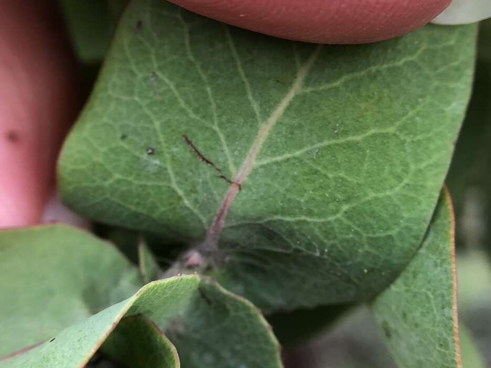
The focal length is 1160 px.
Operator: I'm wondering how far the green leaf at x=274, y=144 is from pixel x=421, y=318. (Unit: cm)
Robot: Roughly 1.7 centimeters in a straight line.
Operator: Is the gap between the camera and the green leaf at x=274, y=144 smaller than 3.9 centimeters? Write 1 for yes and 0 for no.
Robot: 0
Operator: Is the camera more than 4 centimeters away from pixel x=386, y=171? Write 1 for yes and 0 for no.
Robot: 1
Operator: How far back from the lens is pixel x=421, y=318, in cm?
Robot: Estimated at 8.3 centimeters.
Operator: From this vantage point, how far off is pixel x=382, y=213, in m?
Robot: I'd say 0.084 meters.
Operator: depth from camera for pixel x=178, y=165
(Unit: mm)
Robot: About 89 millimeters.
